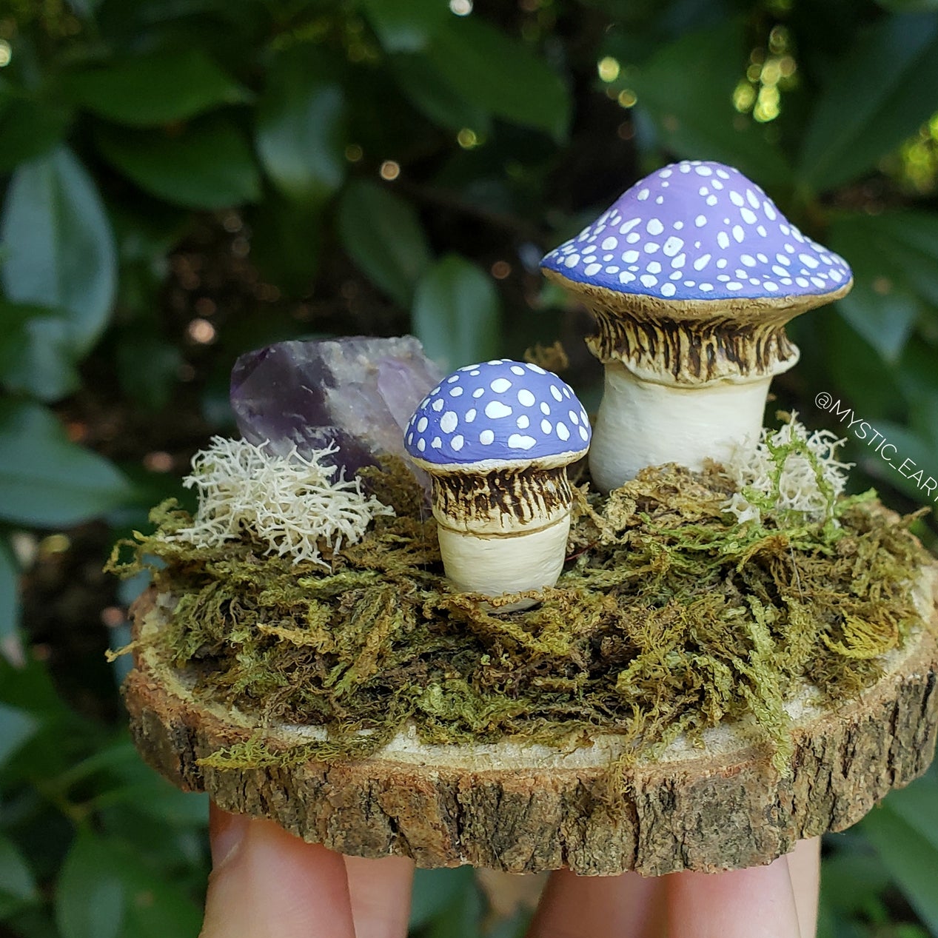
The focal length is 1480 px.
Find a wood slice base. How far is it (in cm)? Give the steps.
Location: (568, 788)
Opposite edges: (163, 774), (928, 762)
Apparent span = √((928 - 163)² + (774 - 762)²) = 765 px
True span ≈ 8.7 cm
Distance from the camera = focal length · true span / apparent span = 1480 · 8.7 / 765 = 16.8 cm
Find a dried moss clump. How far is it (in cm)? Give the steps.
Location: (564, 657)
Opposite edges: (159, 637), (910, 605)
Apparent span = √((910 - 159)² + (637 - 605)²) = 752 px
True span ≈ 9.1 cm
Distance from the camera = focal length · true span / apparent span = 1480 · 9.1 / 752 = 17.9 cm
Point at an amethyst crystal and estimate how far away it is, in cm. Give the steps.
Location: (333, 394)
Opposite edges: (230, 401), (429, 391)
Apparent span = √((429 - 230)² + (401 - 391)²) = 199 px
True span ≈ 2.7 cm
Distance from the camera = focal length · true span / apparent span = 1480 · 2.7 / 199 = 20.1 cm
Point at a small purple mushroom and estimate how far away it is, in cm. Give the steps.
Location: (689, 312)
Opposite edges: (622, 485), (731, 167)
Apparent span = √((731 - 622)² + (485 - 167)²) = 336 px
True span ≈ 4.3 cm
Distance from the camera = focal length · true span / apparent span = 1480 · 4.3 / 336 = 18.9 cm
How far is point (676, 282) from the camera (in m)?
0.18
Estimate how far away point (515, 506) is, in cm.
17.5
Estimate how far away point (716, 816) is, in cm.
16.7
